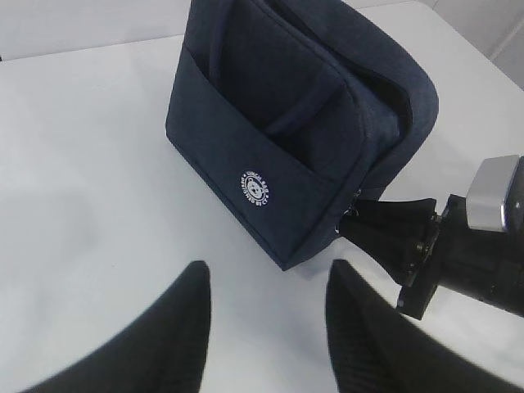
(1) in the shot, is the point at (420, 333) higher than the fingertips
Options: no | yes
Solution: no
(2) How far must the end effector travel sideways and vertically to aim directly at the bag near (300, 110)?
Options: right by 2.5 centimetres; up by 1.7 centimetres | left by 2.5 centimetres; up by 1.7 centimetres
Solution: right by 2.5 centimetres; up by 1.7 centimetres
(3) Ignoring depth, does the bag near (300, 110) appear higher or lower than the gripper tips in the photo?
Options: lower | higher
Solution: higher
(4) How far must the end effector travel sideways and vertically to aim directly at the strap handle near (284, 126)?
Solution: Right by 1.4 centimetres; up by 0.2 centimetres.
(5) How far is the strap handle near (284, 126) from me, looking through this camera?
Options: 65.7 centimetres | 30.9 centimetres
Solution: 30.9 centimetres
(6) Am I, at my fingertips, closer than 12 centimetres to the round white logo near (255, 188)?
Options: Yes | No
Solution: No
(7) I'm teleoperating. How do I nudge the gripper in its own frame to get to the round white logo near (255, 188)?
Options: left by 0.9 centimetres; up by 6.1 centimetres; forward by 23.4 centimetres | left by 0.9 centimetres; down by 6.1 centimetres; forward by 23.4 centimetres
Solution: left by 0.9 centimetres; down by 6.1 centimetres; forward by 23.4 centimetres
